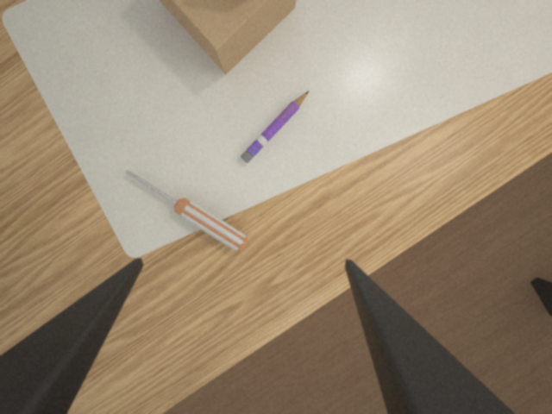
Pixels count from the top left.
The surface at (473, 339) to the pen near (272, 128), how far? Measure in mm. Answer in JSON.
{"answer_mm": 1478}
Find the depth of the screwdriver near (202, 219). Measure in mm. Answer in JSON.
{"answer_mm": 231}
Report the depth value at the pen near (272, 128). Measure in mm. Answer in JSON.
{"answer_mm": 232}
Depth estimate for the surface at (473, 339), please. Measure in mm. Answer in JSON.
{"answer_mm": 1180}
